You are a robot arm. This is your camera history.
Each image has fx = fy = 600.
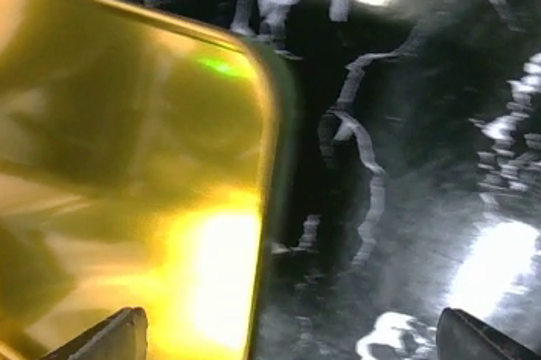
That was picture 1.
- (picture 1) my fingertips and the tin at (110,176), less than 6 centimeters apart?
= No
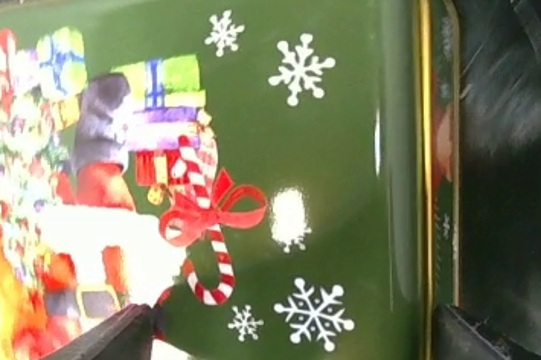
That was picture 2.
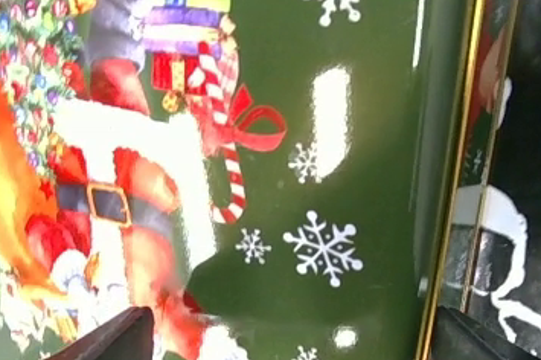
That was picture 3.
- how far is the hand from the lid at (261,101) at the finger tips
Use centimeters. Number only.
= 5.5
